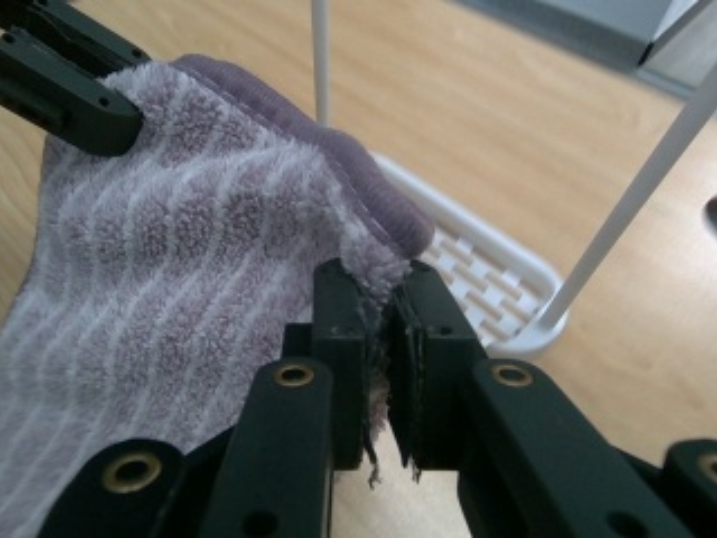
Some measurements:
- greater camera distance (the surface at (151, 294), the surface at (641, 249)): the surface at (641, 249)
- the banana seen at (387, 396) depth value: no banana visible
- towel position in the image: (169, 258)
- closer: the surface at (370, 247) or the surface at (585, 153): the surface at (370, 247)
